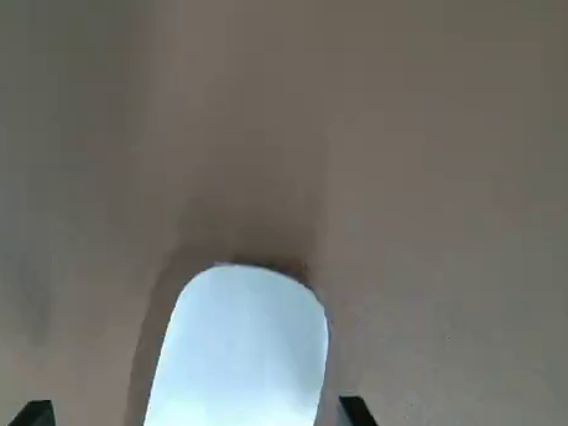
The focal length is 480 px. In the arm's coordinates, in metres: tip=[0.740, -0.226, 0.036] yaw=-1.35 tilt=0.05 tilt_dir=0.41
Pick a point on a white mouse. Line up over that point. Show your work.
White mouse: at (229, 391)
Where the gripper would land: (201, 394)
Error right in the picture ≈ 0.008 m
Error up in the picture ≈ 0.001 m
Picture right, in the arm's axes = (cos(yaw), sin(yaw)) = (cos(-1.35), sin(-1.35)) = (0.219, -0.976)
Picture up, in the arm's axes = (-sin(yaw), cos(yaw)) = (0.976, 0.219)
Move = error right × picture right + error up × picture up = 0.008 × (0.219, -0.976) + 0.001 × (0.976, 0.219) = (0.003, -0.008) m
Target = tip + move = (0.740, -0.226) + (0.003, -0.008) = (0.743, -0.234) m
Length of the move = √(0.003² + (-0.008)²) = 0.009 m
Lined up before the move (within 0.02 m)? 0.009 < 0.02, so yes
